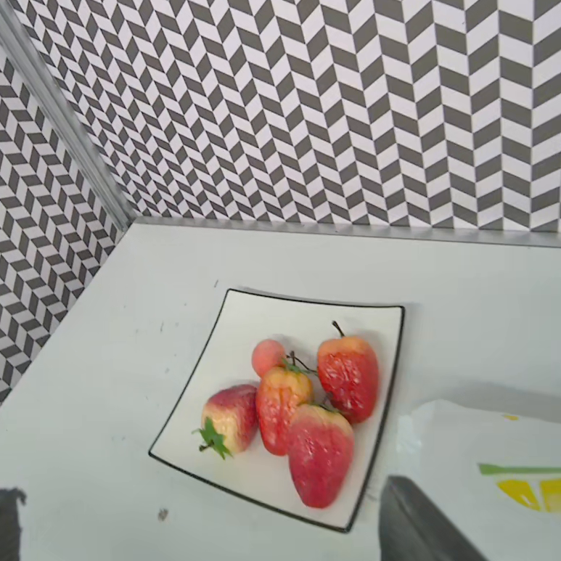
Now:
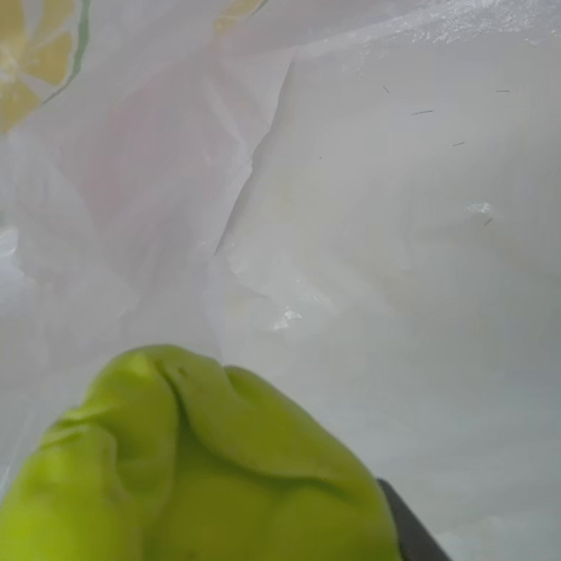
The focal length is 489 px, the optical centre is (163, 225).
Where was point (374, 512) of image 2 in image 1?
moved
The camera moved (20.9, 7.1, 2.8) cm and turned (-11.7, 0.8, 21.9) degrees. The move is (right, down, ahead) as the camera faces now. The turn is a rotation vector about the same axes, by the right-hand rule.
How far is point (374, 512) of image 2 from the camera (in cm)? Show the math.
In image 1: it moved, so can't triangulate
Depth by eye ~ 7.2 cm
